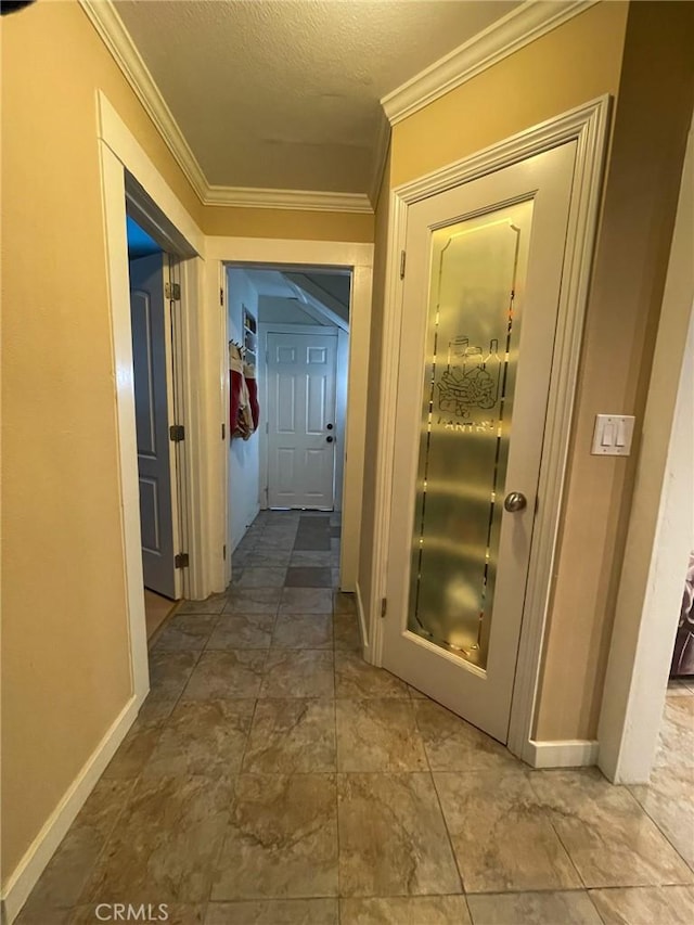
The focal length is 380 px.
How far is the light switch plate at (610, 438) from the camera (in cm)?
114.9
